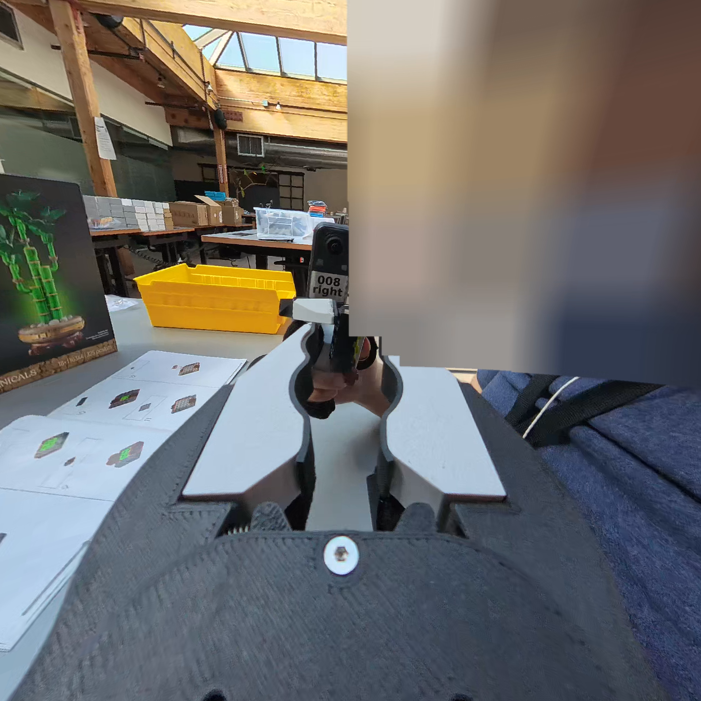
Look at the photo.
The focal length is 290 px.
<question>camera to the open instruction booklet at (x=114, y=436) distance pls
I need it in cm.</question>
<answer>32.0 centimetres.</answer>
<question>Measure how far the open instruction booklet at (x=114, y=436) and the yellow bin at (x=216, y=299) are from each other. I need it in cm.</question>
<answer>35.0 centimetres.</answer>
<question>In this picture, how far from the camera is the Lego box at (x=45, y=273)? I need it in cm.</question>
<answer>40.1 centimetres.</answer>
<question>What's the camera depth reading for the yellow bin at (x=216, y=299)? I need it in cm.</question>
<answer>60.8 centimetres.</answer>
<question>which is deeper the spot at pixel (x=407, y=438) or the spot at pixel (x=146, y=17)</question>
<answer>The spot at pixel (x=146, y=17).</answer>
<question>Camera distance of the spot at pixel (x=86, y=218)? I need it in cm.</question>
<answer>43.1 centimetres.</answer>
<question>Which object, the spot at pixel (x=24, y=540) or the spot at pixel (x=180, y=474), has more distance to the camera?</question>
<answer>The spot at pixel (x=24, y=540).</answer>
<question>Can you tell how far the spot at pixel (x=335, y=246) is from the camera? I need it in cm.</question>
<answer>30.1 centimetres.</answer>
